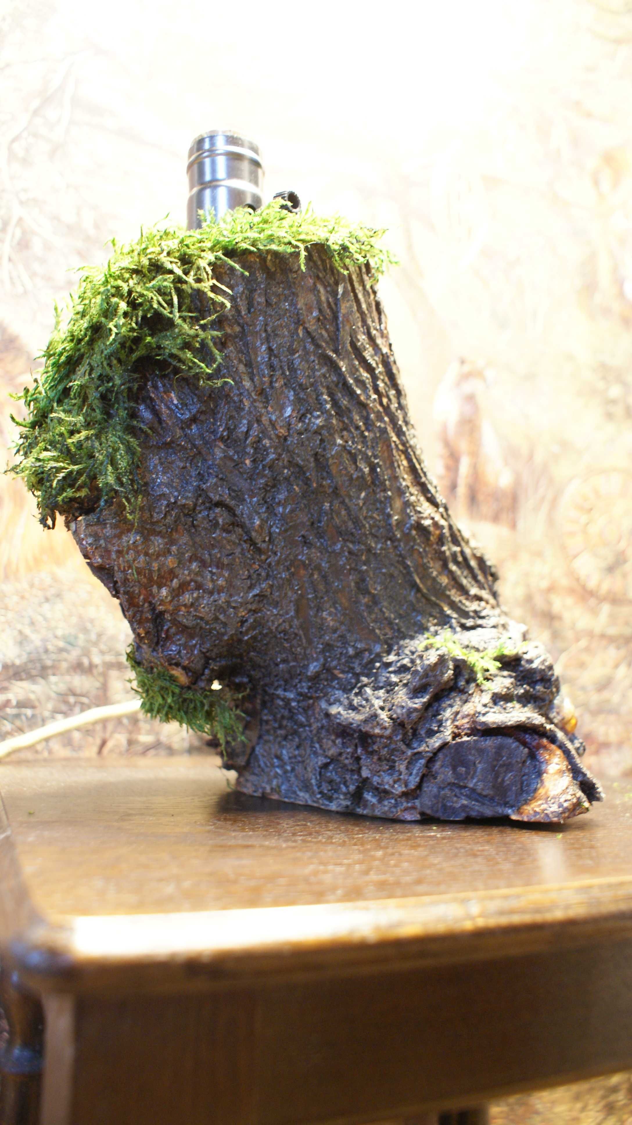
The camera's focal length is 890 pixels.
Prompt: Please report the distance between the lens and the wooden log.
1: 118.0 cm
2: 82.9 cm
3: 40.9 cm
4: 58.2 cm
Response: 3

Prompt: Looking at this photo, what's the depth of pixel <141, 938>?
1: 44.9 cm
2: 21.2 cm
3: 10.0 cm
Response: 2

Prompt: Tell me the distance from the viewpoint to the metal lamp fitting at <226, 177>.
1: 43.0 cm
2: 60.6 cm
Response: 1

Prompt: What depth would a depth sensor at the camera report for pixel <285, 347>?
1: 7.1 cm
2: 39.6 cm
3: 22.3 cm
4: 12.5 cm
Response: 2

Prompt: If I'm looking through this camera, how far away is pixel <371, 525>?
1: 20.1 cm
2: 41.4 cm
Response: 2

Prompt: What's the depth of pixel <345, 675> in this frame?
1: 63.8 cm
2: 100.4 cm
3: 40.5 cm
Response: 3

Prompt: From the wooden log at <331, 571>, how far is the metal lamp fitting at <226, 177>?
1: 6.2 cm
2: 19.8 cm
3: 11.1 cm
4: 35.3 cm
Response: 2

